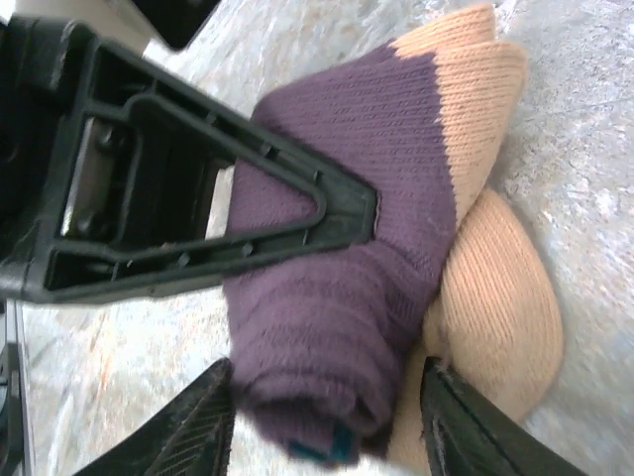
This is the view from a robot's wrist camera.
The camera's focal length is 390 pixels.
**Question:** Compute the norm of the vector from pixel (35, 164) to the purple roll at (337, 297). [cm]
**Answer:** 7.7

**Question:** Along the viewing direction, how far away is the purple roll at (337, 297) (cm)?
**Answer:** 8.5

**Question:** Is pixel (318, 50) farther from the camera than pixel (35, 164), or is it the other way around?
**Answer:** pixel (318, 50)

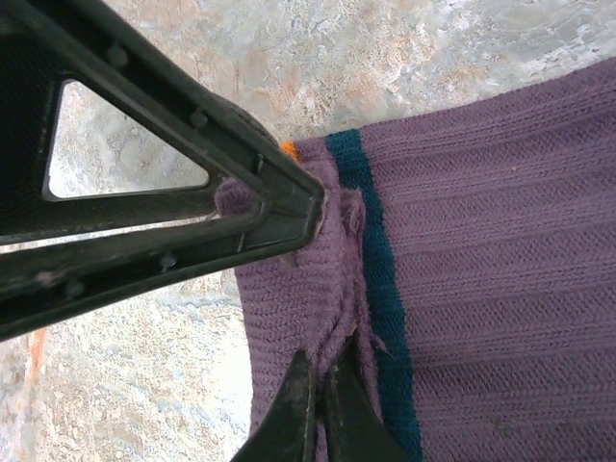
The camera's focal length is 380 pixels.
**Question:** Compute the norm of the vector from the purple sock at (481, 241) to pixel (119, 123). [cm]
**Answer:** 15.7

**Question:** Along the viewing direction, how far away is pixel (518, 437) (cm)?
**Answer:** 8.5

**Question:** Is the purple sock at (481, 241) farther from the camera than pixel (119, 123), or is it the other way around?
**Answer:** pixel (119, 123)

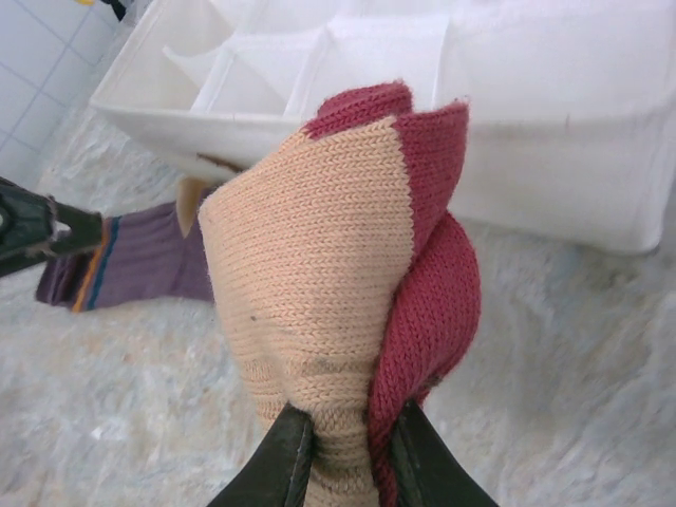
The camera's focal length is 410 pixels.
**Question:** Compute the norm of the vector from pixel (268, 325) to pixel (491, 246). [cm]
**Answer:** 17.2

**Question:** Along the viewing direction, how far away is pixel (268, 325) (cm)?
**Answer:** 8.1

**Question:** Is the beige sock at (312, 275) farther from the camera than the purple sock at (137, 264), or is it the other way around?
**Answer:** purple sock

